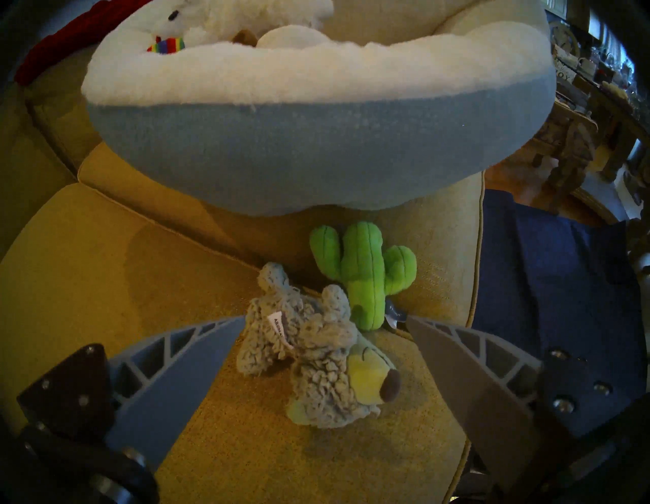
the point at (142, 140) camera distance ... 4.8 inches.
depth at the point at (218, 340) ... 3.6 inches.
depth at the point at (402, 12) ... 9.1 inches.
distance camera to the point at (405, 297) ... 10.0 inches.
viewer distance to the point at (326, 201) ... 6.1 inches.
